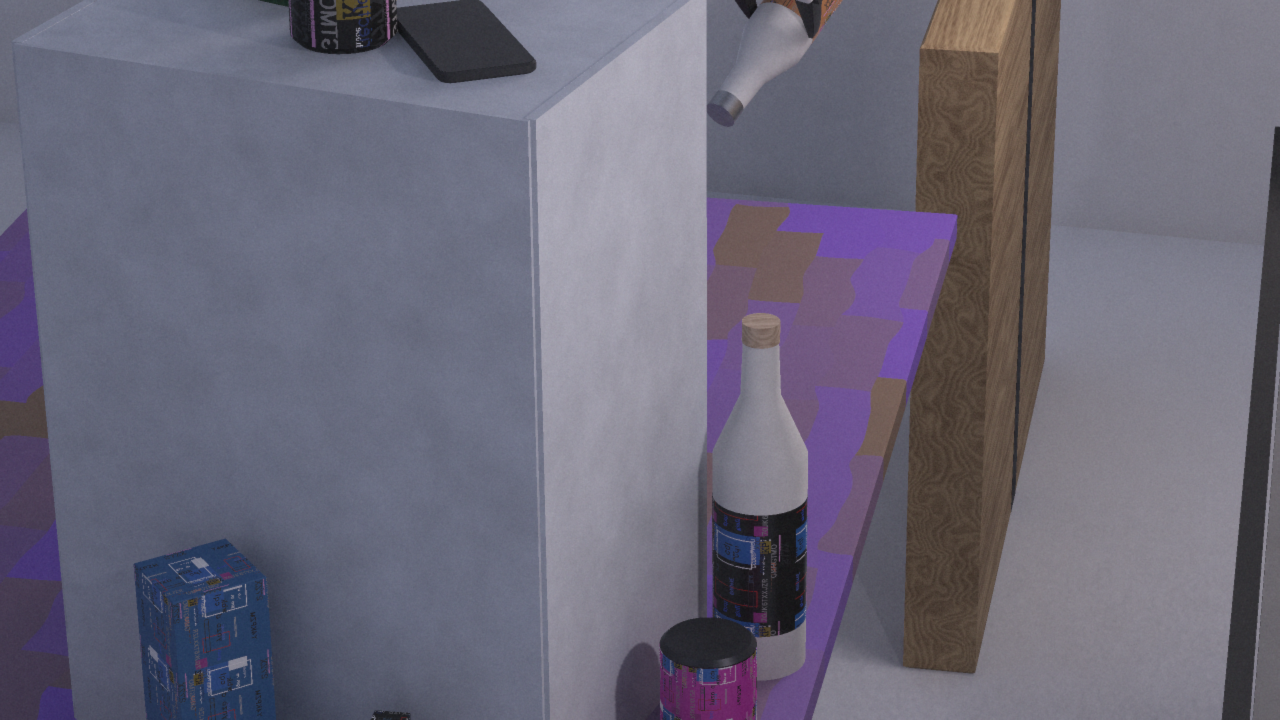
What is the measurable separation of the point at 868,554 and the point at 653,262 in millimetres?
1810

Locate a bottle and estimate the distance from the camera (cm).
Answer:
(764, 54), 307.8 cm

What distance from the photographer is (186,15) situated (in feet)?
8.163

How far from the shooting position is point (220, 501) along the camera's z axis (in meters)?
2.525

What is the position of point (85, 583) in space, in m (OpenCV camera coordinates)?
(-0.429, 0.173, 2.613)

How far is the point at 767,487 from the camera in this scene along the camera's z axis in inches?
104.27

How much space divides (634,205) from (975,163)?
52.07 inches

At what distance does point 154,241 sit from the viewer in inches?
96.61

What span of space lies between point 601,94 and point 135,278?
377 mm

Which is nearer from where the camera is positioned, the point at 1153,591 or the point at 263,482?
the point at 263,482

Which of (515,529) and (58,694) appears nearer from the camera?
(515,529)

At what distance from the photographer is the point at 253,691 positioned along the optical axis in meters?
2.500

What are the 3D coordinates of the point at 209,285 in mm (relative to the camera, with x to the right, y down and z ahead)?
(-312, -54, 2449)

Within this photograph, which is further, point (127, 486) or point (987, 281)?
point (987, 281)

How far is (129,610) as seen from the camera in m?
2.606

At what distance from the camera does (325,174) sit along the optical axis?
2369mm

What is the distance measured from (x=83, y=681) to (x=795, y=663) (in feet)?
1.865

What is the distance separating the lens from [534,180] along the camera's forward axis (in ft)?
7.561
